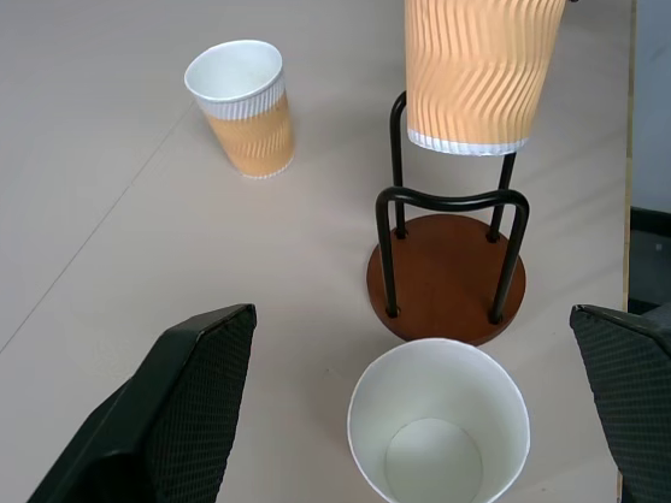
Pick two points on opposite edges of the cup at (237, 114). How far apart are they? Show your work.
Actual span ≈ 6.2 cm
Opposite edges: (212, 129), (284, 87)
Span in the image = √((284 − 212)² + (129 − 87)²) = 83 px
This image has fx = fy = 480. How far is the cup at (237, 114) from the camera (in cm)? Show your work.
Distance = focal length × actual span ÷ span in the image = 480 × 6.2 ÷ 83 = 35.9 cm
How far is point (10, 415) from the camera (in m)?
0.30
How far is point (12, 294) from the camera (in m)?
0.36
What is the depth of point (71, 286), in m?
0.35
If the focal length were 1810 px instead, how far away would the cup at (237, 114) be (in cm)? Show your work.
Distance = focal length × actual span ÷ span in the image = 1810 × 6.2 ÷ 83 = 135.2 cm
